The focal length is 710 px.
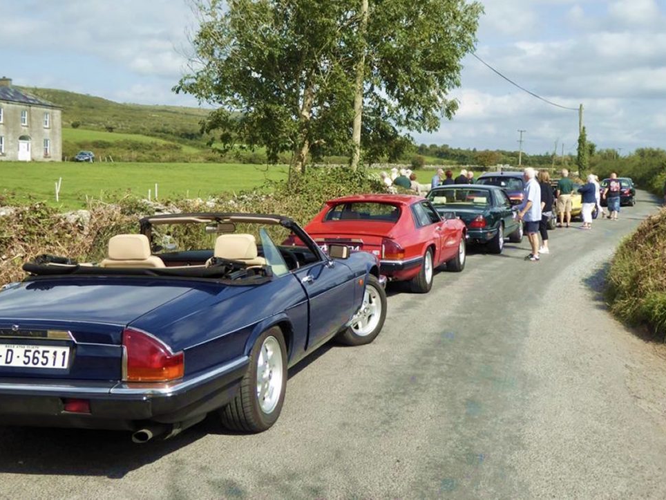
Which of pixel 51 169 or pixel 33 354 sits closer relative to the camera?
pixel 33 354

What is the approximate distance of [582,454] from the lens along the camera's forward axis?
14.6ft

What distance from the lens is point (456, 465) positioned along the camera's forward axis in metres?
4.21

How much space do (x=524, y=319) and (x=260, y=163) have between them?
13537 mm

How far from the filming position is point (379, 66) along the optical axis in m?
22.6

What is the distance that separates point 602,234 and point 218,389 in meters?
18.5

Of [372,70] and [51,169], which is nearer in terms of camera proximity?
[372,70]

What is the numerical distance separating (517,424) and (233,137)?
17.1 metres

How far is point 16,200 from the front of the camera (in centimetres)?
919

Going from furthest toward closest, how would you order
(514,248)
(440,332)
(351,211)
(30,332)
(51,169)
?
(51,169) > (514,248) > (351,211) > (440,332) > (30,332)

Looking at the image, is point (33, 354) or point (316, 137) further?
point (316, 137)

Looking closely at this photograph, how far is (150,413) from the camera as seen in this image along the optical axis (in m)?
3.75

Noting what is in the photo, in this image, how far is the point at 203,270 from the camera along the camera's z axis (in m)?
4.62

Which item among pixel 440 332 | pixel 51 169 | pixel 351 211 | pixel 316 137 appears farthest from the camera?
pixel 51 169

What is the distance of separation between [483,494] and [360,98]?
1759 cm

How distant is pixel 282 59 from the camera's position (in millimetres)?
19994

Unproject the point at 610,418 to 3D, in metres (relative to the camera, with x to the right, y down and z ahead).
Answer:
(2.02, 1.22, 5.15)

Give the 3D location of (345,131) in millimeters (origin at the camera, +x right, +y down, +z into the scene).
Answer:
(365, -3374, 20173)

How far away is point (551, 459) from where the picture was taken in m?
4.34

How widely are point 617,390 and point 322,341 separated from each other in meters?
2.50

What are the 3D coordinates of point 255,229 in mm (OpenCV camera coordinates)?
(-1378, -359, 12635)

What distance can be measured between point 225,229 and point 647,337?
501cm

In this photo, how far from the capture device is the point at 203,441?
15.1 feet
